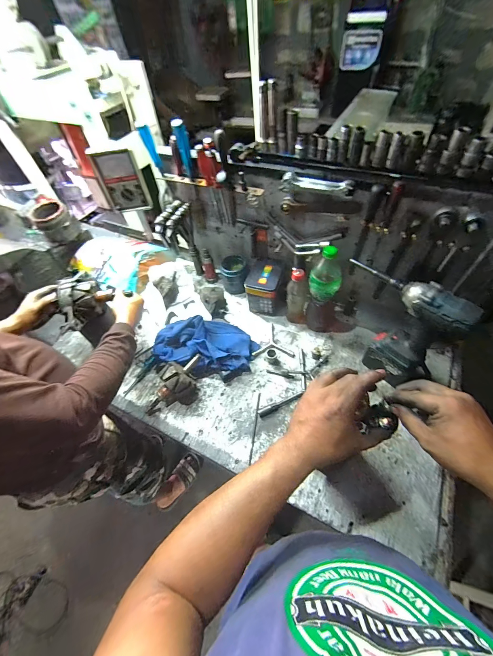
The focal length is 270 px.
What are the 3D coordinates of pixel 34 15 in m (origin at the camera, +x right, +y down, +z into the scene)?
(-0.866, -1.281, 1.099)

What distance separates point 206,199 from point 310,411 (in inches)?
25.88

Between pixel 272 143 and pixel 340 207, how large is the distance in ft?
0.69

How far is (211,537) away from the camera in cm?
33.0

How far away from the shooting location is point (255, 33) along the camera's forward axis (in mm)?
497

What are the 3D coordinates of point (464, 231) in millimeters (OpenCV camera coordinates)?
(430, -191, 531)

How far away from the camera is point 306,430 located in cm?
37.8

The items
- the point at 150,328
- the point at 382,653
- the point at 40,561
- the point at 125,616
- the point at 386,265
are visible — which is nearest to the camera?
the point at 382,653

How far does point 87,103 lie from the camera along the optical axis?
98.4 cm

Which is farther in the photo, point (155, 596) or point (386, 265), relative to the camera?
point (386, 265)

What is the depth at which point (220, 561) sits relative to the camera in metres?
0.32

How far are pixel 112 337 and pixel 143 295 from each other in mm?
331

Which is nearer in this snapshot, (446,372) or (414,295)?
(414,295)

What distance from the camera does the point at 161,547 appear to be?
0.33 metres

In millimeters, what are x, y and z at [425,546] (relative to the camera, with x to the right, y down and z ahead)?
(338, 413, 508)

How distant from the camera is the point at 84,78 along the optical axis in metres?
1.01

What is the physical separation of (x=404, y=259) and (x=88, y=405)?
75.4cm

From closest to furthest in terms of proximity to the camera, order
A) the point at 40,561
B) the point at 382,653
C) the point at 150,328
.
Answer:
1. the point at 382,653
2. the point at 150,328
3. the point at 40,561

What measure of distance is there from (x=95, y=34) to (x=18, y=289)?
1148 mm

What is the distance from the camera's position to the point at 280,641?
8.46 inches

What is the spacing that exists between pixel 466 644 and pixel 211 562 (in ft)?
0.80

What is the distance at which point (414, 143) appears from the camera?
0.48 meters

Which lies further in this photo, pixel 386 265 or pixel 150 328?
pixel 150 328
